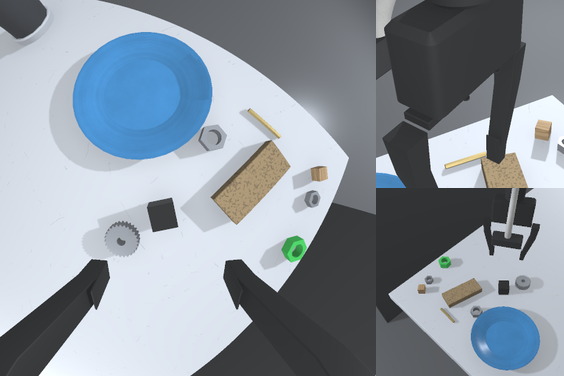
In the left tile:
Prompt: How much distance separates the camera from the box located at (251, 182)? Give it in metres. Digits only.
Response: 0.262

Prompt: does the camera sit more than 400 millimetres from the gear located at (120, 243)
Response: No

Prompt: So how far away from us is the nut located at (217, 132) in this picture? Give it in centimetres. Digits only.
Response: 25.8

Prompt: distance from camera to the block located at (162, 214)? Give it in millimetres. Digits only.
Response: 239

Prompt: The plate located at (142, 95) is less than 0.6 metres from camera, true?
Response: Yes

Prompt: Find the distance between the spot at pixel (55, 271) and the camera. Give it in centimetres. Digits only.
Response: 26.2

